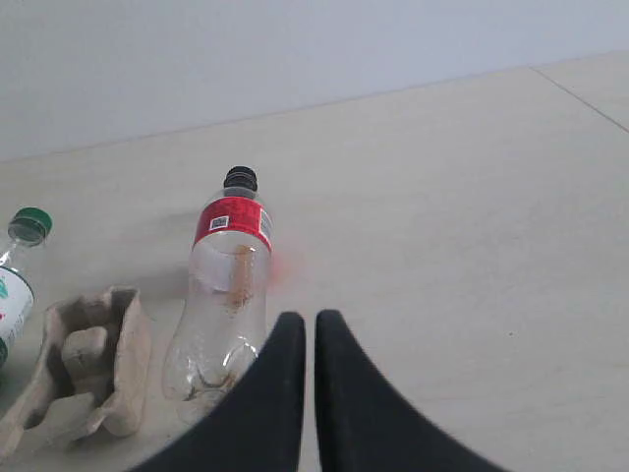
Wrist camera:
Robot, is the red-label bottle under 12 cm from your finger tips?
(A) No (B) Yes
(A) No
